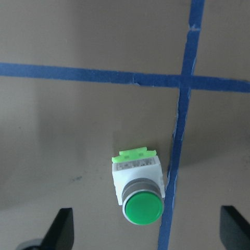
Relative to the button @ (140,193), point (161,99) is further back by 0.044 m.
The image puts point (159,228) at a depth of 0.235 m.
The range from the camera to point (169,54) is 0.185 m.
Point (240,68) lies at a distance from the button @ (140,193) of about 0.127 m.
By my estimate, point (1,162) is 0.204 m from the camera.
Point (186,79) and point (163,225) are 0.141 m apart.
